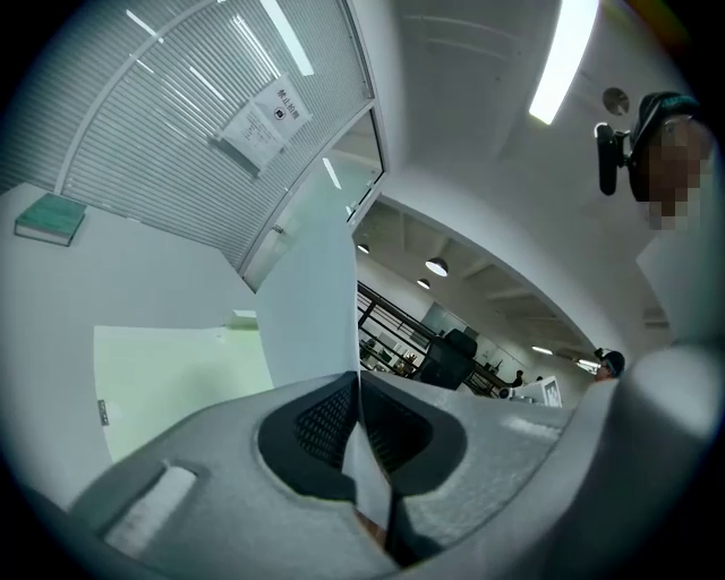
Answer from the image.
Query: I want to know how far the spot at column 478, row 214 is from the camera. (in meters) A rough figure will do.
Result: 1.76 m
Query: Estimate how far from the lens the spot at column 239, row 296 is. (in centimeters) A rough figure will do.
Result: 55 cm
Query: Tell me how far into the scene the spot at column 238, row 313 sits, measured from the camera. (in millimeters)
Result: 379 mm
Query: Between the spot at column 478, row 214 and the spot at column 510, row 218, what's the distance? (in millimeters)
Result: 441 mm
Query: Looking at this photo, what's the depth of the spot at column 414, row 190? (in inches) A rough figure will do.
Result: 79 in
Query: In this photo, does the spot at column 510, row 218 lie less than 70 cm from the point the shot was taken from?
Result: nope
